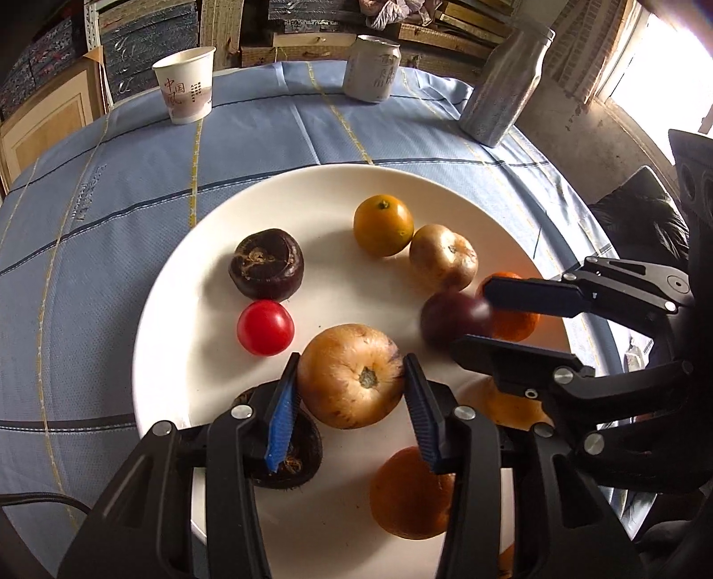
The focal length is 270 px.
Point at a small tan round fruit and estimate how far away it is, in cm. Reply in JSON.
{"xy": [350, 369], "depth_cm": 10.0}
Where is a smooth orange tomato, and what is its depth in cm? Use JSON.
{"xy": [382, 218], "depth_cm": 14.8}
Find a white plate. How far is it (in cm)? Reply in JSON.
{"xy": [191, 366], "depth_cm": 11.7}
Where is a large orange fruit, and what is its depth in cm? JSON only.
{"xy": [409, 499], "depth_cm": 8.0}
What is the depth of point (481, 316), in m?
0.126
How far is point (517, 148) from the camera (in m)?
0.328
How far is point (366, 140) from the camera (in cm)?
25.0
